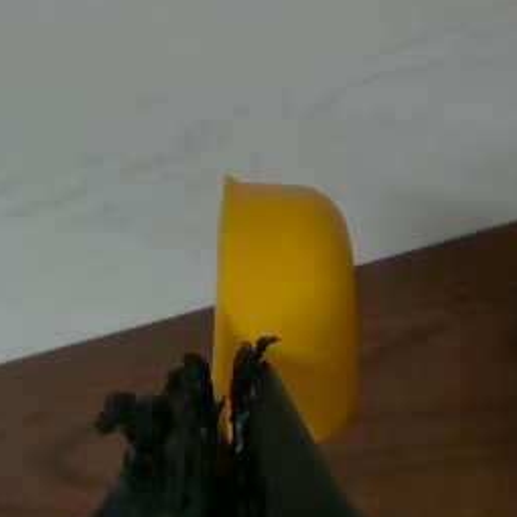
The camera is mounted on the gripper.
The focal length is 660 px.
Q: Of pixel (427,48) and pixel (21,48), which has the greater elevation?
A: pixel (21,48)
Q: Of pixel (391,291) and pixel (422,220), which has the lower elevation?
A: pixel (391,291)
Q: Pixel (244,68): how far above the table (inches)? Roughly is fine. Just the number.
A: 7
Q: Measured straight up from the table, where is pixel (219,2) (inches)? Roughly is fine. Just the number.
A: 9
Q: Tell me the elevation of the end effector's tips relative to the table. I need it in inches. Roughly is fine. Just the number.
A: 11
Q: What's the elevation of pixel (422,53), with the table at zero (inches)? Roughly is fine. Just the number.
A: 6
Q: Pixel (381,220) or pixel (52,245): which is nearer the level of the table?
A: pixel (381,220)
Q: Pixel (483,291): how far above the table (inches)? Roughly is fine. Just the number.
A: 0
